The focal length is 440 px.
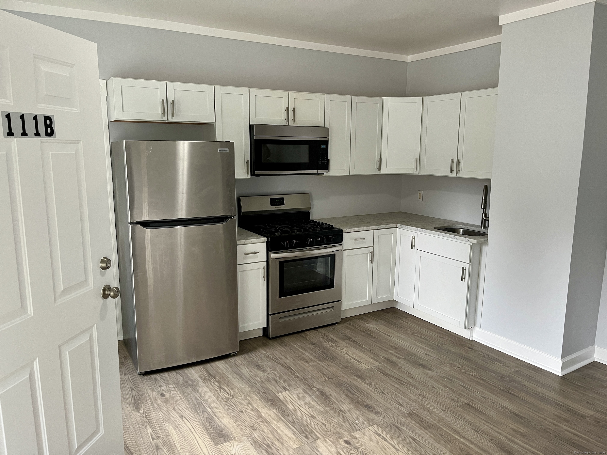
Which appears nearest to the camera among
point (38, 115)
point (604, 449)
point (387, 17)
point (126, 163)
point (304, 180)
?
point (38, 115)

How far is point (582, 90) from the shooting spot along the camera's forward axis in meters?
2.86

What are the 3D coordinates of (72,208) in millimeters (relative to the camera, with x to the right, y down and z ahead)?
(-905, -76, 1733)

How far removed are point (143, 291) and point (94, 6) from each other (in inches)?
80.5

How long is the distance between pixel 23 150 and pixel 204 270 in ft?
5.85

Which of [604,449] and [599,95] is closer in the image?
[604,449]

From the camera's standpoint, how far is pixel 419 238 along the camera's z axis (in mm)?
4008

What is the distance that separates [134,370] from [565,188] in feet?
10.7

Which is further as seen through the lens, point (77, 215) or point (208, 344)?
point (208, 344)

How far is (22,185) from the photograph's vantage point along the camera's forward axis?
1.50 m

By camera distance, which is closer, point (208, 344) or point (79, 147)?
point (79, 147)

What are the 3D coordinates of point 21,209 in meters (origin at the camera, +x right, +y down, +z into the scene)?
(-0.96, -0.06, 1.50)

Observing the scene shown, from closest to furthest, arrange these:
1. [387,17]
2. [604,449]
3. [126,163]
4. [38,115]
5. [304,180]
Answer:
1. [38,115]
2. [604,449]
3. [126,163]
4. [387,17]
5. [304,180]

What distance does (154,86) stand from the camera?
3.24m

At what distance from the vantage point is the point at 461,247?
11.8 feet

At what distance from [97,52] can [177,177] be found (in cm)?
103

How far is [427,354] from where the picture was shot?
3.43 meters

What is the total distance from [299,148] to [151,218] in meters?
1.48

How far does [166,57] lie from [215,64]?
1.36ft

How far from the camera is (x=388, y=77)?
4.72 meters

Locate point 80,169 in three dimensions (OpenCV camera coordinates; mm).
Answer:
(-892, -233, 1771)

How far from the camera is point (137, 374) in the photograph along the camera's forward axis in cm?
312

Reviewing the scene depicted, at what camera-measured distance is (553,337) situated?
3154mm
